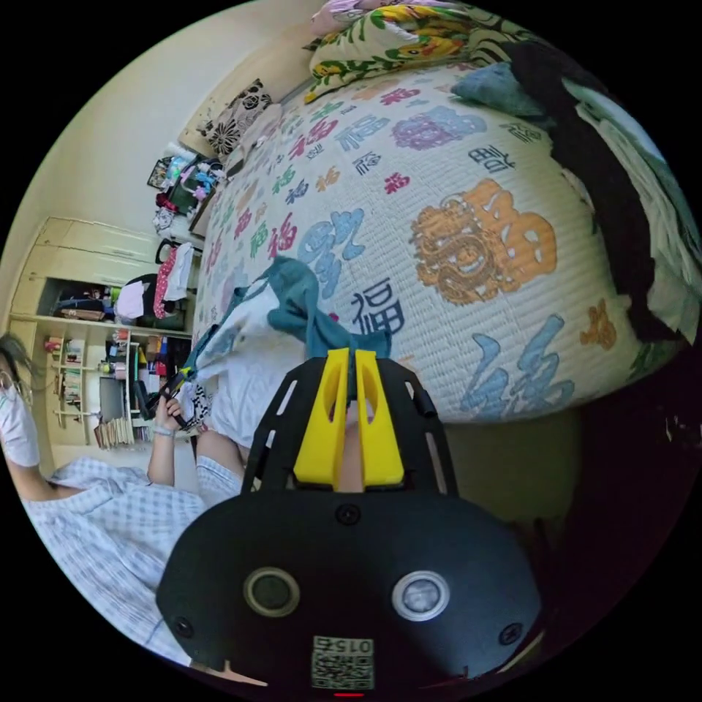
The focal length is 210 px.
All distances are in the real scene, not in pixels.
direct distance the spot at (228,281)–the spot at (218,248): 32.5 cm.
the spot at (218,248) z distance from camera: 72.5 cm.
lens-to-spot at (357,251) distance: 29.7 cm.
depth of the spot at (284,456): 6.4 cm.
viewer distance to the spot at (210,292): 70.2 cm.
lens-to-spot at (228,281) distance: 58.5 cm.
